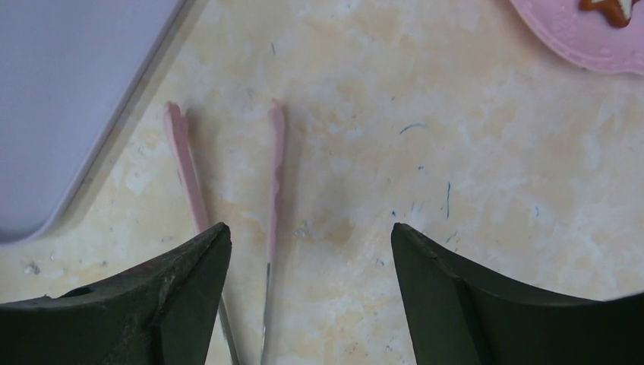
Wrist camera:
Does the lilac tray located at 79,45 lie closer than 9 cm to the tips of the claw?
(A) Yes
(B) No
B
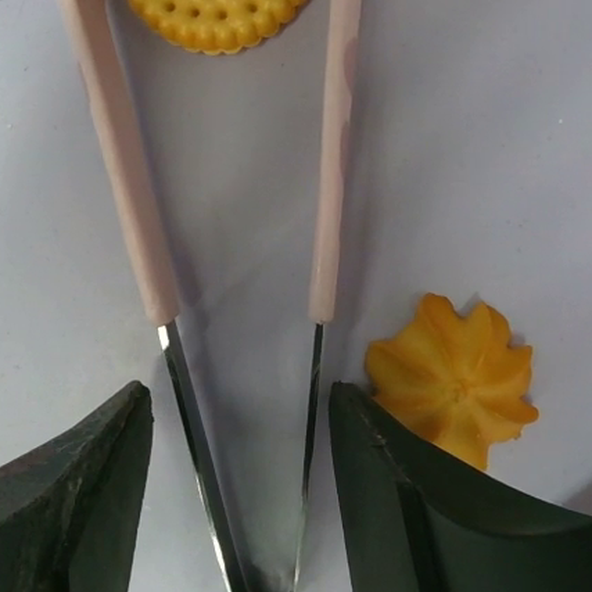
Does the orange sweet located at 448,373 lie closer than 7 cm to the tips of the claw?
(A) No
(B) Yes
B
